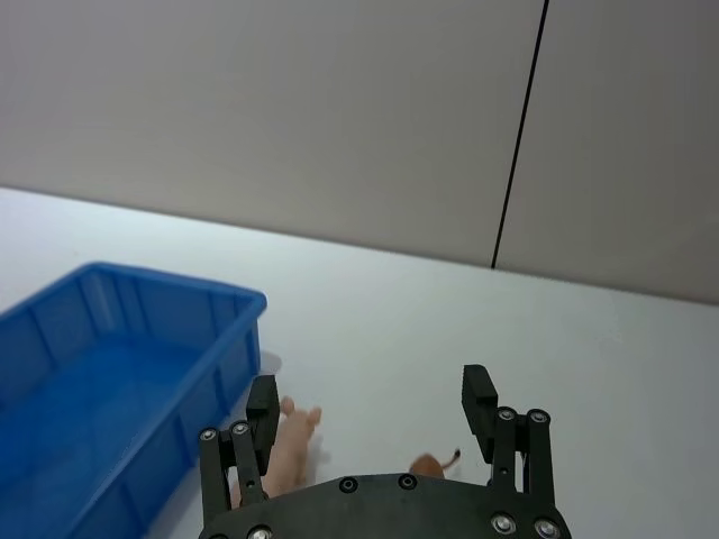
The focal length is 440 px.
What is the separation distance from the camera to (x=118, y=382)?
364mm

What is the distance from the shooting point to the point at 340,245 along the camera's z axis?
0.58 metres

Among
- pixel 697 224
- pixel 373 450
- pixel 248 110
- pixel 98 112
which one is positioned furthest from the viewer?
pixel 98 112

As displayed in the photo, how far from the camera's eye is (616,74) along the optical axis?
41.0cm

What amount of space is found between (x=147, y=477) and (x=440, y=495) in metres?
0.22

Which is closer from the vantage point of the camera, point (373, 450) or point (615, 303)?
point (373, 450)

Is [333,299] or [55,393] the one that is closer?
[55,393]

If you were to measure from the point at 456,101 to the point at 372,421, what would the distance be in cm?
33.5

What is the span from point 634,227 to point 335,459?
0.39 metres

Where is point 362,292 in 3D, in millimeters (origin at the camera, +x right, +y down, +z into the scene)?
(5, 25, 494)

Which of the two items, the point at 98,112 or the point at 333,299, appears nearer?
the point at 333,299

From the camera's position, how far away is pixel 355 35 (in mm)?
467

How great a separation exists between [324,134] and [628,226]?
0.35m

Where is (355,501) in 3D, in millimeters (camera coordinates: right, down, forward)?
(-1, 52, 99)

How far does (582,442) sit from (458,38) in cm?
38.3

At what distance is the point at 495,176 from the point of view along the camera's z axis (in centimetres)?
49.2

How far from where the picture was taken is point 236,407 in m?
0.35

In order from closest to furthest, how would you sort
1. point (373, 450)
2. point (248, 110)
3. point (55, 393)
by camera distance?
point (373, 450) → point (55, 393) → point (248, 110)

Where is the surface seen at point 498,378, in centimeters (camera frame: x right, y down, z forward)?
(12.2, 9.5, 38.6)

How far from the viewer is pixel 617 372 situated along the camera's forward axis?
1.283 ft

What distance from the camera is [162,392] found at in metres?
0.36

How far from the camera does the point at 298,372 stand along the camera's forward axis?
388 millimetres

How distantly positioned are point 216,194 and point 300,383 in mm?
347
